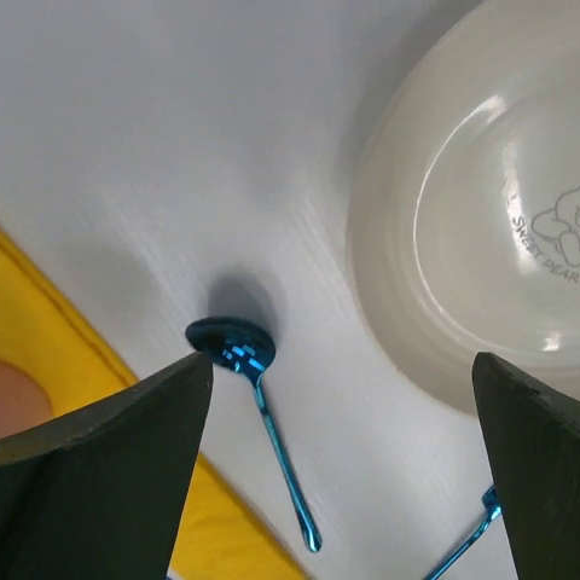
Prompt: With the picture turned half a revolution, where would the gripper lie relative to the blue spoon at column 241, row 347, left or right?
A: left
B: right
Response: A

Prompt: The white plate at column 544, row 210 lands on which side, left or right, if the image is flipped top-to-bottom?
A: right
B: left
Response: A

